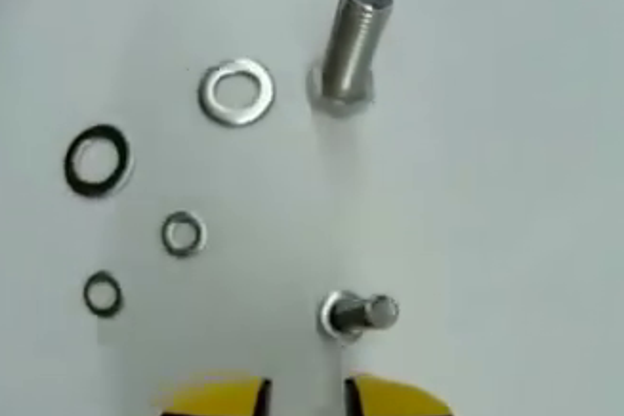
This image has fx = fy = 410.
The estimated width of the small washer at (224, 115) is 3.6cm.
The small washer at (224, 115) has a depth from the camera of 18.2cm.
